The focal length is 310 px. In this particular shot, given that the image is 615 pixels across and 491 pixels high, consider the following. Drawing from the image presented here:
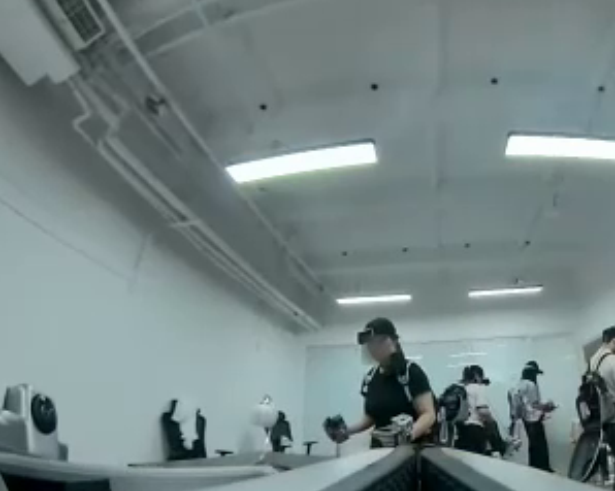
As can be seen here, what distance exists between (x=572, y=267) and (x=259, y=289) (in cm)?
533.7

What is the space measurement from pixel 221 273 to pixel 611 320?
5735mm

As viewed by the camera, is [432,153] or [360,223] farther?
[360,223]

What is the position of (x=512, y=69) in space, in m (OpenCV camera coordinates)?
(1.549, -1.549, 2.042)

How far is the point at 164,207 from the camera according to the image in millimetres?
3014

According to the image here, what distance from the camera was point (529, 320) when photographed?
440.7 cm

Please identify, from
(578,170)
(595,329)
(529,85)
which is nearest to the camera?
(529,85)

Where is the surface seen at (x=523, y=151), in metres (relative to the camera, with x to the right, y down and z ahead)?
(1.456, -0.729, 1.810)

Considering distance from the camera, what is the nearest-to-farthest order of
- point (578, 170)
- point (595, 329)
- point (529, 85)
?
point (529, 85)
point (578, 170)
point (595, 329)

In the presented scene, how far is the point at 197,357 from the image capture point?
3567 mm

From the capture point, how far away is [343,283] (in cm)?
574.3

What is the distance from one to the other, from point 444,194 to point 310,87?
199.2cm

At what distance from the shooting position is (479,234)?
4074mm

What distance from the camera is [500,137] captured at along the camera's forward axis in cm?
264.6

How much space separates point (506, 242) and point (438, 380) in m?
2.62

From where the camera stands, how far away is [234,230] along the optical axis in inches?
171.99

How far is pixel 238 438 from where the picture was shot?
12.224ft

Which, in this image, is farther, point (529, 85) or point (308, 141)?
point (308, 141)

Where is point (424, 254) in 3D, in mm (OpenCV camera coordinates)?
(1845, 126, 4758)

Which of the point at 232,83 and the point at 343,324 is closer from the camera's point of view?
the point at 232,83

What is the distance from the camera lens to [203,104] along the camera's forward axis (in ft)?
9.87

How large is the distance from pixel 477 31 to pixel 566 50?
29.88 inches

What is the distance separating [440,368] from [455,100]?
4215mm
